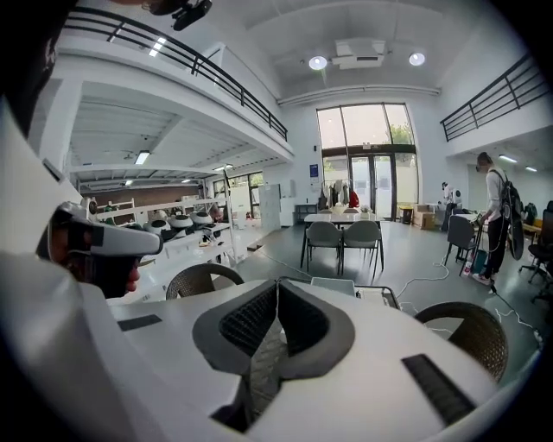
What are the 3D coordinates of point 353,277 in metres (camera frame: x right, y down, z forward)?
(1.023, 0.818, 1.543)

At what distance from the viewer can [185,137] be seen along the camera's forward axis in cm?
229.2

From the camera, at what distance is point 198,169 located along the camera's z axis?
159.7 cm

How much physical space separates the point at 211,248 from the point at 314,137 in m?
4.816

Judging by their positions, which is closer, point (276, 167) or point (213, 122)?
point (213, 122)

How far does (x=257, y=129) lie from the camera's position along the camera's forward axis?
256.8 centimetres

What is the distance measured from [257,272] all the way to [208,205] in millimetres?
1528

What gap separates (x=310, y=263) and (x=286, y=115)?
219.28 inches

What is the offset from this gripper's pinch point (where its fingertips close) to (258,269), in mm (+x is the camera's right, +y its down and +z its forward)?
(-310, 804, 1933)

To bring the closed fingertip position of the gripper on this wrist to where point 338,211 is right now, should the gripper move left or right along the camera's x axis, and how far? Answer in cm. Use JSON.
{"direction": "right", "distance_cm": 195.5}

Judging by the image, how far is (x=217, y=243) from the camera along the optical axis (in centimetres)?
223.1

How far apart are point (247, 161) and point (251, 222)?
2.657 metres

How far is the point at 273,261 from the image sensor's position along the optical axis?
2284mm

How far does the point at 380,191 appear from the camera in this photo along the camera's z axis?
3773mm

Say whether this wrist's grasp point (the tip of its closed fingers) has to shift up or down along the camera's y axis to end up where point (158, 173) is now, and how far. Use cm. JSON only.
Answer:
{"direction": "up", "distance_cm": 64.0}

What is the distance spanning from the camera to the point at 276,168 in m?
5.115

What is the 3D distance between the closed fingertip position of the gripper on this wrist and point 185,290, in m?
0.985

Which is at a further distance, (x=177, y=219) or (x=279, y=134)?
(x=279, y=134)

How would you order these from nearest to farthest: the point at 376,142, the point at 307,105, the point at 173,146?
the point at 173,146, the point at 376,142, the point at 307,105

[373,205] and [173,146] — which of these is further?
[373,205]

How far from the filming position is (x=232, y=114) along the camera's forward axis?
186.8cm

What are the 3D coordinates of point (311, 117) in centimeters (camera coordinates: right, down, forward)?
(126.5, -379.3, 422.0)

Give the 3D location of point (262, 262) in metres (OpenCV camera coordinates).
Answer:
(-0.289, 0.810, 2.290)

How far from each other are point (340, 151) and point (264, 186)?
306.5 centimetres

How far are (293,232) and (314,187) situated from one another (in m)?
1.848

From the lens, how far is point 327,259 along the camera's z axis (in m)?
2.131

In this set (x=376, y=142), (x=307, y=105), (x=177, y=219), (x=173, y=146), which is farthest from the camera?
(x=307, y=105)
